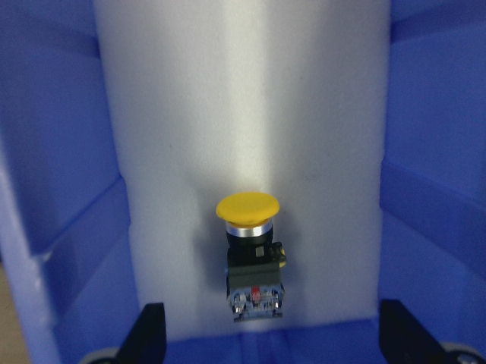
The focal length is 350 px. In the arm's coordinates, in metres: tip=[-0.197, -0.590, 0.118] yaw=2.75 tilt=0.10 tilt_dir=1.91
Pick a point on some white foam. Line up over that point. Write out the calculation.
White foam: at (237, 96)
Going straight down, the gripper lands at: (257, 260)
Error right in the picture ≈ -0.008 m
Error up in the picture ≈ 0.098 m
Picture right, in the arm's axes = (cos(yaw), sin(yaw)) = (cos(2.75), sin(2.75)) = (-0.924, 0.382)
Picture up, in the arm's axes = (-sin(yaw), cos(yaw)) = (-0.382, -0.924)
Move = error right × picture right + error up × picture up = -0.008 × (-0.924, 0.382) + 0.098 × (-0.382, -0.924) = (-0.030, -0.094) m
Target = tip + move = (-0.197, -0.590) + (-0.030, -0.094) = (-0.227, -0.684) m
Distance to move = √((-0.030)² + (-0.094)²) = 0.099 m
Lined up to begin with (within 0.02 m)? 0.099 ≥ 0.02, so no
